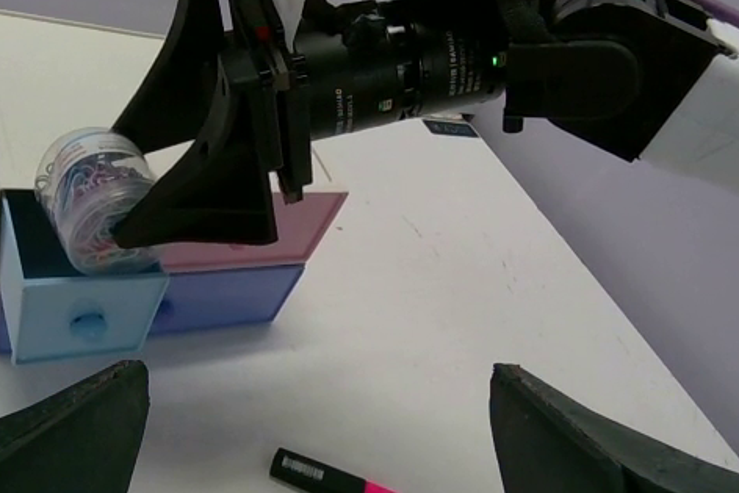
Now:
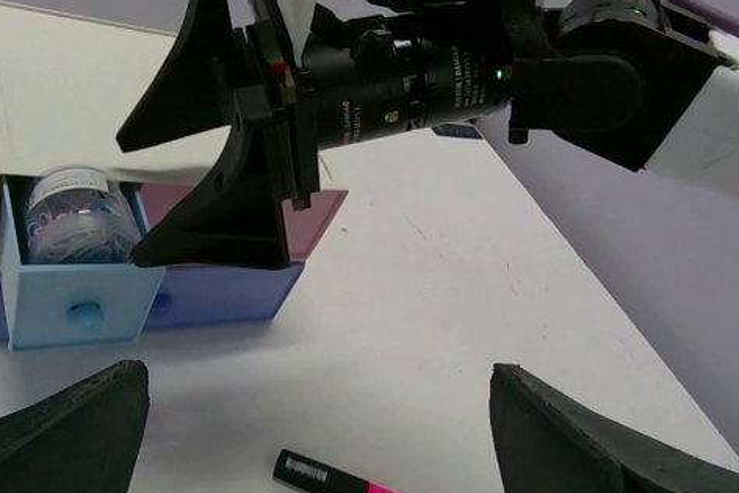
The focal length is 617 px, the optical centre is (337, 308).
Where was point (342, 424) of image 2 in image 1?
[338, 423]
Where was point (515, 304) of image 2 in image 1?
[512, 302]
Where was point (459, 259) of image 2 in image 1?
[455, 257]
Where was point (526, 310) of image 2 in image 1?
[523, 308]
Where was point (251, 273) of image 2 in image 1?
[246, 271]
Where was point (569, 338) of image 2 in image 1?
[565, 336]
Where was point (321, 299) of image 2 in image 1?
[317, 298]
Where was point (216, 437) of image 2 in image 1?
[213, 436]
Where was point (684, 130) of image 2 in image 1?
[677, 126]
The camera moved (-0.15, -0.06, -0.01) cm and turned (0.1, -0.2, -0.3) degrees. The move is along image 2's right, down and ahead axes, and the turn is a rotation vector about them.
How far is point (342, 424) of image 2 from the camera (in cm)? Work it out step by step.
Match in image 1: (338, 423)
Lens distortion: small
Without the rotation = (338, 423) rotated by (-0.1, 0.2, 0.3) degrees = (340, 424)
Parallax in x = 340 − 342 = -2 px, too small to triangulate
Estimated depth ≈ 52.0 cm
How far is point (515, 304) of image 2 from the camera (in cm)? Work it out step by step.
Match in image 1: (512, 302)
Lens distortion: small
Without the rotation = (512, 302) rotated by (-0.1, 0.2, 0.3) degrees = (514, 304)
Parallax in x = 514 − 515 = -1 px, too small to triangulate
Estimated depth ≈ 73.7 cm
